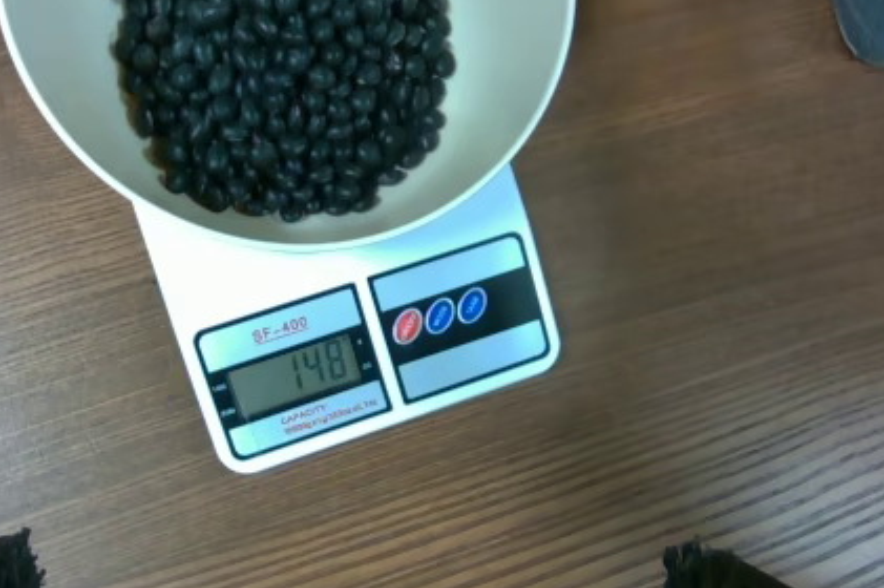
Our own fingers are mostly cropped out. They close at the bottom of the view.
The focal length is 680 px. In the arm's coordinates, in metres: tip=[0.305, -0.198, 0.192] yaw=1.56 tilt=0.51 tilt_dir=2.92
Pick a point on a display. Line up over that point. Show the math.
Display: at (288, 379)
Spot straight below the gripper: (317, 436)
Gap right in the picture ≈ -0.012 m
Gap up in the picture ≈ 0.023 m
Picture right, in the arm's axes = (cos(yaw), sin(yaw)) = (cos(1.56), sin(1.56)) = (0.011, 1.000)
Picture up, in the arm's axes = (-sin(yaw), cos(yaw)) = (-1.000, 0.011)
Move = gap right * picture right + gap up * picture up = -0.012 * (0.011, 1.000) + 0.023 * (-1.000, 0.011) = (-0.023, -0.012) m
New position = tip + move = (0.305, -0.198) + (-0.023, -0.012) = (0.282, -0.210) m
Distance to move = sqrt((-0.023)^2 + (-0.012)^2) = 0.026 m
Lined up already (within 0.02 m)? 0.026 >= 0.02, so no
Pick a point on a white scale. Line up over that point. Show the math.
White scale: at (339, 343)
Spot straight below the gripper: (317, 436)
Gap right in the picture ≈ 0.008 m
Gap up in the picture ≈ 0.038 m
Picture right, in the arm's axes = (cos(yaw), sin(yaw)) = (cos(1.56), sin(1.56)) = (0.011, 1.000)
Picture up, in the arm's axes = (-sin(yaw), cos(yaw)) = (-1.000, 0.011)
Move = gap right * picture right + gap up * picture up = 0.008 * (0.011, 1.000) + 0.038 * (-1.000, 0.011) = (-0.038, 0.008) m
New position = tip + move = (0.305, -0.198) + (-0.038, 0.008) = (0.267, -0.190) m
Distance to move = sqrt((-0.038)^2 + 0.008^2) = 0.039 m
Lined up already (within 0.02 m)? 0.039 >= 0.02, so no
